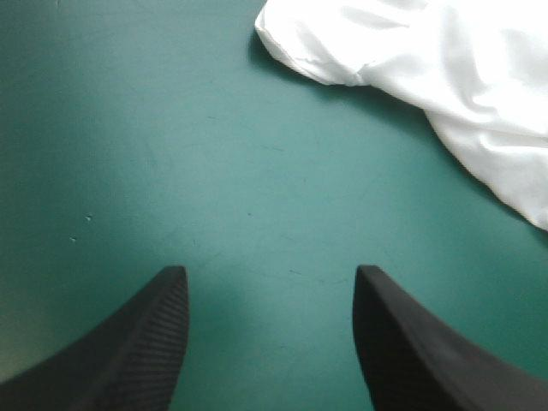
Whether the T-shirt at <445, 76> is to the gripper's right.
yes

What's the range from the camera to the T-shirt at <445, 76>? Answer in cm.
26.6 centimeters

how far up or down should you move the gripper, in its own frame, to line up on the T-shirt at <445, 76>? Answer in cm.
up: 4.1 centimeters

